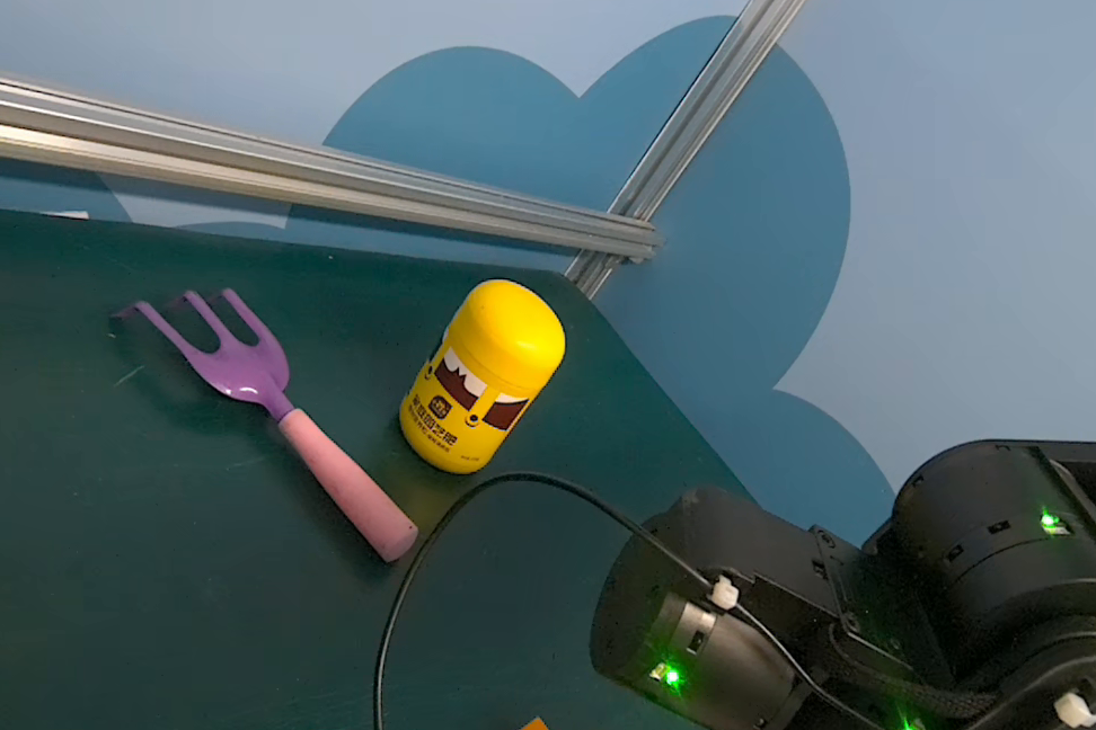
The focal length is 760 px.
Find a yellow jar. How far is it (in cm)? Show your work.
Position in the image: (502, 347)
Endpoints: (426, 460), (536, 296)
Apparent size = sqrt((536 - 426)**2 + (460 - 296)**2) = 197 px
Real size ~ 12.1 cm
Distance from the camera = focal length * real size / apparent size = 760 * 12.1 / 197 = 46.7 cm
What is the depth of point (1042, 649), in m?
0.21
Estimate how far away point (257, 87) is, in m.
0.49
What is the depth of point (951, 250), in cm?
67.5
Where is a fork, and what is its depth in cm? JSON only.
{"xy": [246, 371], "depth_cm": 42.5}
